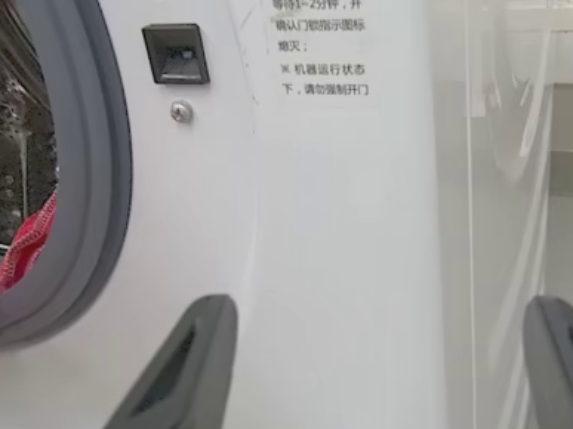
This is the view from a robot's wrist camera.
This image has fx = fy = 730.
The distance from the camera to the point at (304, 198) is 25.1 centimetres.
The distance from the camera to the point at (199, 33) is 25.3 centimetres.
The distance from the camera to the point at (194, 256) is 31.0 centimetres.
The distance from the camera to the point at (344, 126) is 23.0 centimetres.
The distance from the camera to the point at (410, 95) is 21.6 centimetres.
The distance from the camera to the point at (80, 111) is 28.9 centimetres.
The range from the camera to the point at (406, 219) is 23.9 centimetres.
